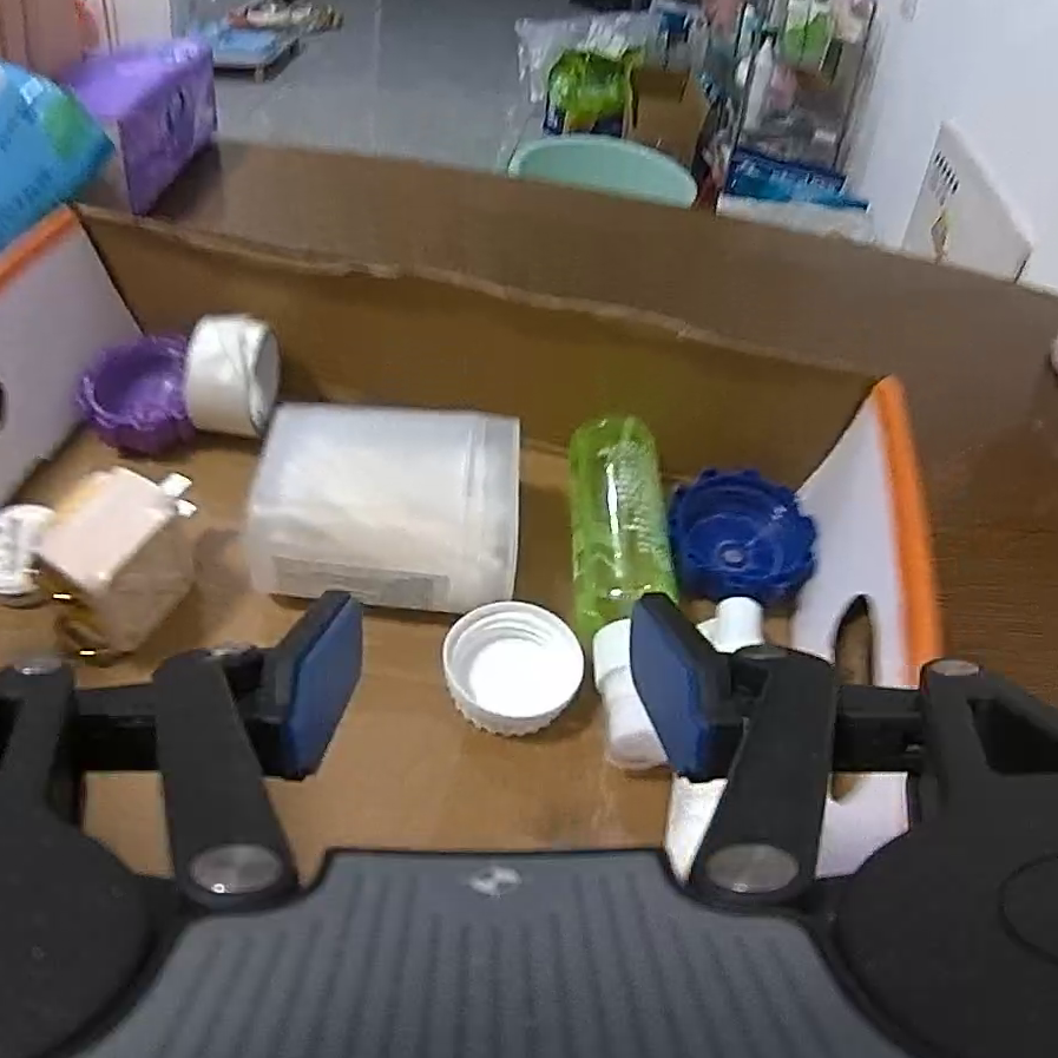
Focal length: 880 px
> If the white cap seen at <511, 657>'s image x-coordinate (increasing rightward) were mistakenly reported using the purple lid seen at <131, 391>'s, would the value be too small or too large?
too small
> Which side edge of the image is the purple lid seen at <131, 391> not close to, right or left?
right
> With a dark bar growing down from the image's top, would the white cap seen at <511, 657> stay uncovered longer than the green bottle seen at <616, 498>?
yes
